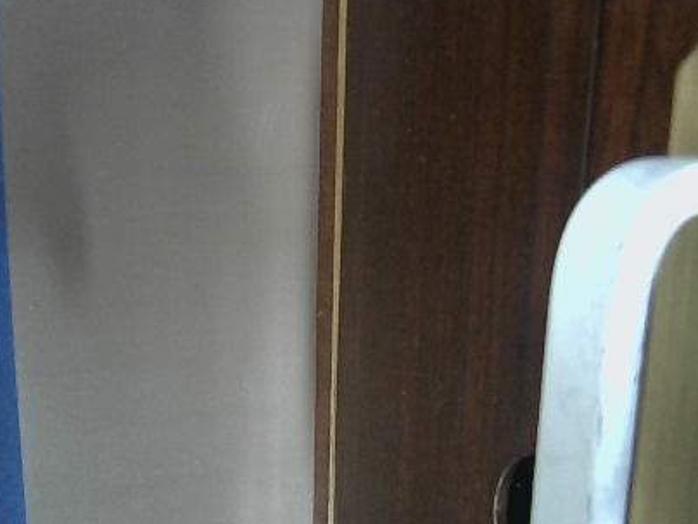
Operator: Depth estimate for the silver bent handle at (586,469), please. Measure in millimeters.
Robot: The camera is 119mm from the silver bent handle at (586,469).
Operator: is the camera less than 100mm away from point (512,505)
Robot: No.
Operator: What is the depth value of point (552,372), in millimeters?
Robot: Roughly 123mm from the viewpoint.
Operator: Calculate the distance from point (180,384) to point (184,76). Measure in millimeters.
Robot: They're about 94mm apart.
